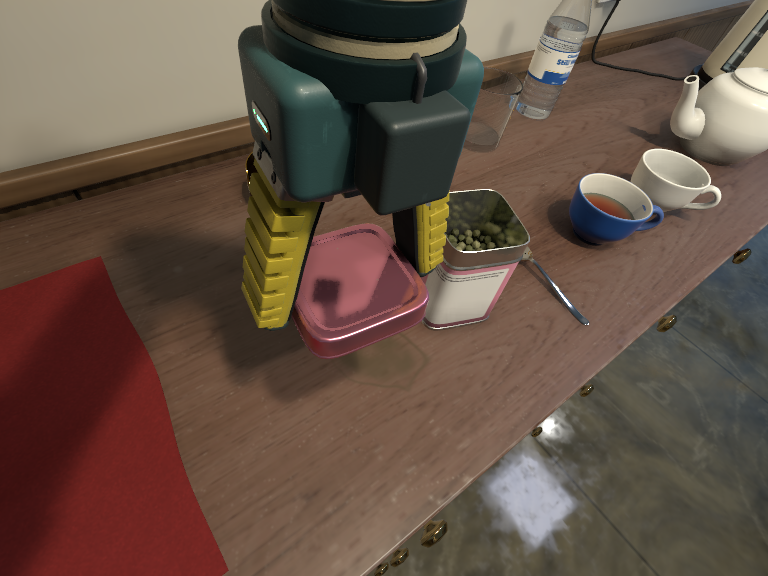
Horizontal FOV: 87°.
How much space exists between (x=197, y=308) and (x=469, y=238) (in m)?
0.271

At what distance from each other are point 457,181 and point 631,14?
74.3 cm

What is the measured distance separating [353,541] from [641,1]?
1.186m

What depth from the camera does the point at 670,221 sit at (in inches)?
22.14

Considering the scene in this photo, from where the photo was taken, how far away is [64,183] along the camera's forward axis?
0.442m

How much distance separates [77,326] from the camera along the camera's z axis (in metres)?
0.362

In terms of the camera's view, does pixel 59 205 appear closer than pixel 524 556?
Yes

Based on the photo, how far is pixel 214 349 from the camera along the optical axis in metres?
0.364

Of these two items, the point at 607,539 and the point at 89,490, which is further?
the point at 607,539

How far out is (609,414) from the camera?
130.5cm

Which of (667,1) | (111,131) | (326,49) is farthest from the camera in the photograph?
(667,1)

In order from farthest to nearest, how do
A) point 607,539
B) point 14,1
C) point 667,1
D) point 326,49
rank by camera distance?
1. point 607,539
2. point 667,1
3. point 14,1
4. point 326,49

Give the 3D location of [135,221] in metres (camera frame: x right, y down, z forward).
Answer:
(-0.276, -0.074, 0.449)

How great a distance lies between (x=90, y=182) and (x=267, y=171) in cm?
41.8

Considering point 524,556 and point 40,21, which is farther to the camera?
point 524,556

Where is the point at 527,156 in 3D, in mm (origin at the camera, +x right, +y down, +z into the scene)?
(222, -203, 624)

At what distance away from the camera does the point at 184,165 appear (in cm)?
51.6

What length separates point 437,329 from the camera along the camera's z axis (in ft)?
1.319

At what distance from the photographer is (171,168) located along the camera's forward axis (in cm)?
50.8

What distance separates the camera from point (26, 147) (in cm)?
41.4

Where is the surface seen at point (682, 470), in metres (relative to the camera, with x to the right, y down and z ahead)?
(0.900, 0.550, 1.218)

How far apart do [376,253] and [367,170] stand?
0.379 ft

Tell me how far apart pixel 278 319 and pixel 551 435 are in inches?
49.26
